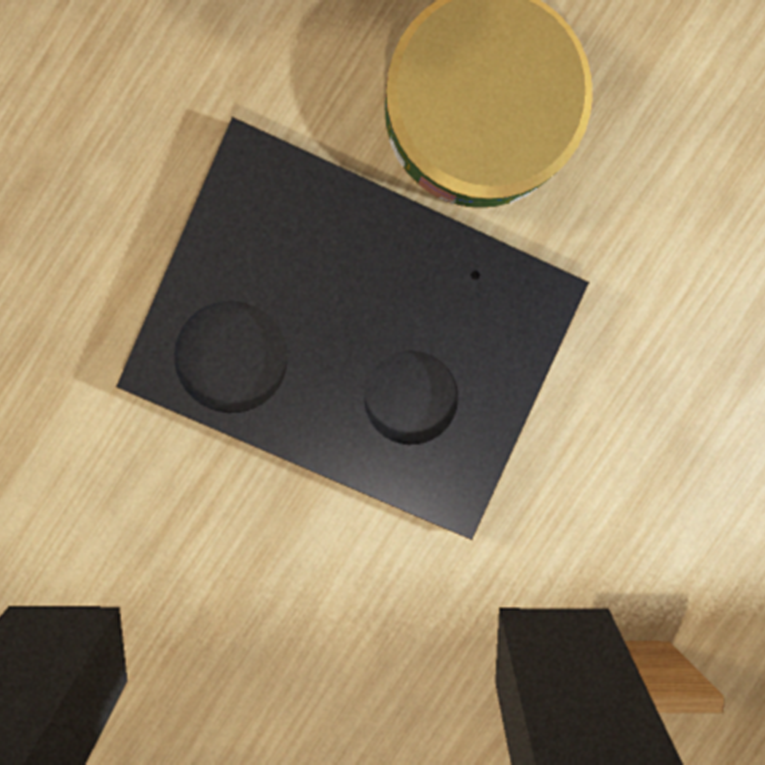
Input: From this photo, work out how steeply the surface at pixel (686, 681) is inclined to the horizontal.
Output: 90°
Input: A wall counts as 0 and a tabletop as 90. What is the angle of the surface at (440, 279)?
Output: 90°
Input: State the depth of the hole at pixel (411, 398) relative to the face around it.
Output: 9 mm
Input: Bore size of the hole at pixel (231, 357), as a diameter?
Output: 49 mm
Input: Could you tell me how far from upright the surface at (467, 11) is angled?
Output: 90°
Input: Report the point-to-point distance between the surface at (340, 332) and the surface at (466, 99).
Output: 109 mm
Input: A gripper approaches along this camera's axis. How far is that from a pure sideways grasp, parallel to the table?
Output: 86°
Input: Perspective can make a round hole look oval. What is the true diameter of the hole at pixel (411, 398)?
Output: 42 mm
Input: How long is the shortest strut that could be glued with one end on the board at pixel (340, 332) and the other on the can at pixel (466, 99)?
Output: 7 mm
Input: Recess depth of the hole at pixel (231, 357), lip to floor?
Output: 8 mm
